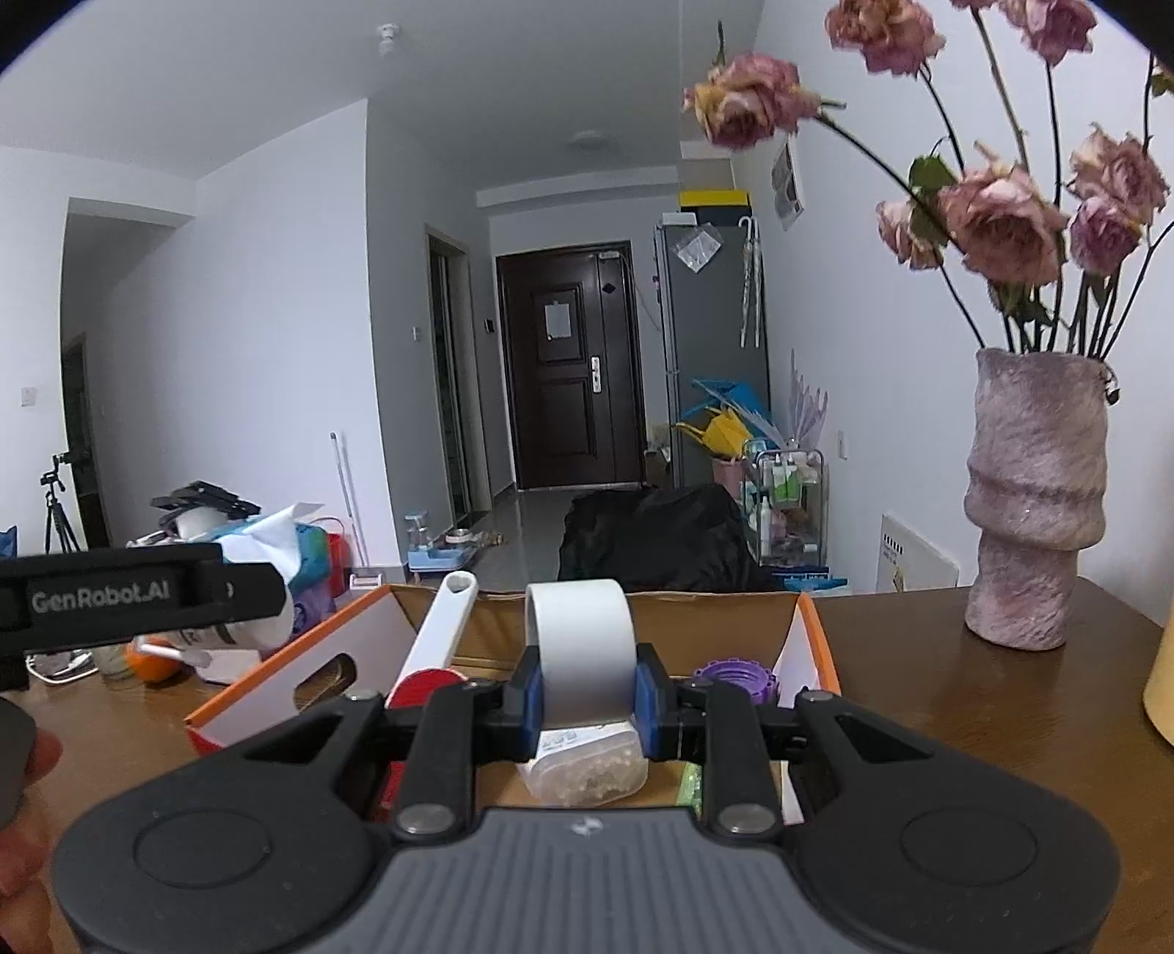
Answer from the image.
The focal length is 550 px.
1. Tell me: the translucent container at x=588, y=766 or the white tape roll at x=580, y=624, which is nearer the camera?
The white tape roll
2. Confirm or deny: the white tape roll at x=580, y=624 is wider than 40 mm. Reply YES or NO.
NO
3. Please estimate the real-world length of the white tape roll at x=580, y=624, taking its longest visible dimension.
1.4 in
